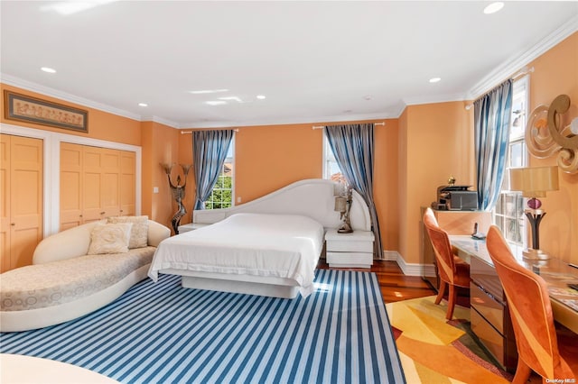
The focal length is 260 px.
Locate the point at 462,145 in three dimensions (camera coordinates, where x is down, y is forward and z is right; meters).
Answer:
(-0.65, 3.62, 2.44)

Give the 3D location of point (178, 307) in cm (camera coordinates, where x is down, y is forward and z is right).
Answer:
(128, 285, -122)

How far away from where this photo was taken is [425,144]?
3732 mm

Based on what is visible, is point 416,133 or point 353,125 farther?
point 353,125

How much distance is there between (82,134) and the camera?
3910mm

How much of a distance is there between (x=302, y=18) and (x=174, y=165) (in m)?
4.30

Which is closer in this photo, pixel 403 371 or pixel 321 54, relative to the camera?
pixel 403 371

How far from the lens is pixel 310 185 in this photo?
472 cm

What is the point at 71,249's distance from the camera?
3.30 meters

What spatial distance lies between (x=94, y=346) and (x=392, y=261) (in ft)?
13.5

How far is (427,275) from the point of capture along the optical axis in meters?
3.56

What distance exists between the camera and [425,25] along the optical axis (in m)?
2.06

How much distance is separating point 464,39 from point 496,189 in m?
1.69

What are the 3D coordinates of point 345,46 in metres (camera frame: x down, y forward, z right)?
(-1.33, 2.36, 0.52)

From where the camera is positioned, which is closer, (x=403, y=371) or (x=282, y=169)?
(x=403, y=371)

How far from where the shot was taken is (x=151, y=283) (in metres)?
3.55

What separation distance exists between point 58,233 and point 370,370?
392 cm

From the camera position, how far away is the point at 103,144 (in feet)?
13.7

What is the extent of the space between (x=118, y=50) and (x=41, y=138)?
6.63 feet

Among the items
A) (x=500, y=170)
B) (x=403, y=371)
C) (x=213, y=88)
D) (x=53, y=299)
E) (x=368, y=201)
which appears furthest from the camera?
(x=368, y=201)

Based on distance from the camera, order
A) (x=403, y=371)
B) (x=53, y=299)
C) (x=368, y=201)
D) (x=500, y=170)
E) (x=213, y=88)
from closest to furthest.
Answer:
(x=403, y=371) → (x=53, y=299) → (x=500, y=170) → (x=213, y=88) → (x=368, y=201)

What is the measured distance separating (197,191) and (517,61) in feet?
16.9

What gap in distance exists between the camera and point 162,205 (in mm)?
5172
